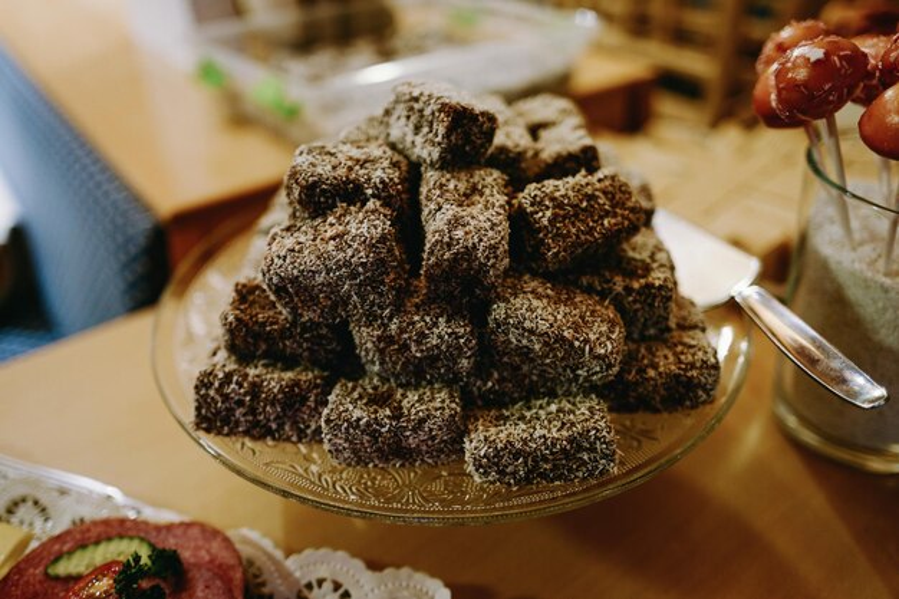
A ruler laid along the chocolate coated cake square @ (540, 441) would read about 7.0 cm.
Relative to the camera, the chocolate coated cake square @ (540, 441) sits at a depth of 51.8 cm.
The glass plate @ (407, 486) is at a depth of 52.9 cm.
